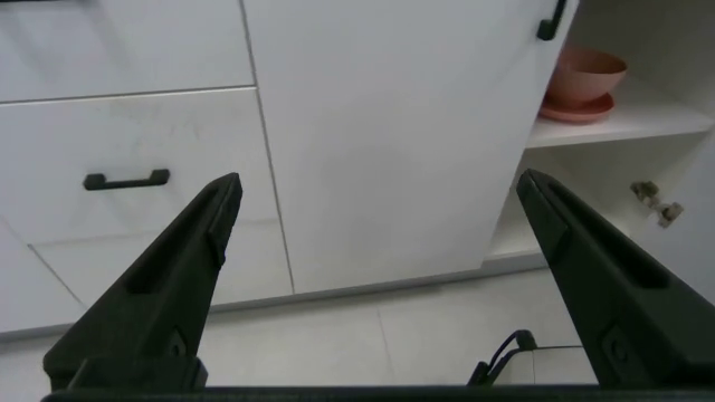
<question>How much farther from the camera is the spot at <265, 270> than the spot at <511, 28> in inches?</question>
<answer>about 8 inches</answer>
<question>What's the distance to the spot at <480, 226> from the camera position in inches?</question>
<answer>about 26 inches</answer>
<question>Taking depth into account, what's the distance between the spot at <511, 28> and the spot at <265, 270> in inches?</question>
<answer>about 20 inches</answer>
